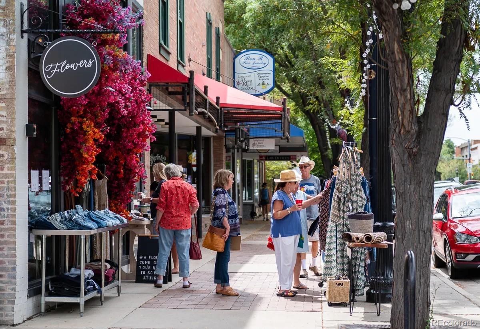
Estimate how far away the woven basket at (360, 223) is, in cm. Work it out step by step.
Opposite edges: (348, 222), (373, 222)
Physical span ≈ 29.6 cm
Apparent span = 373 − 348 = 25 px
Focal length ≈ 1200 px
Distance from the camera = focal length × physical span / apparent span = 1200 × 29.6 / 25 = 1420.8 cm
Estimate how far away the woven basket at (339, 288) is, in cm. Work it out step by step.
Opposite edges: (340, 277), (340, 303)
Physical span ≈ 31.9 cm
Apparent span = 303 − 277 = 26 px
Distance from the camera = focal length × physical span / apparent span = 1200 × 31.9 / 26 = 1472.3 cm
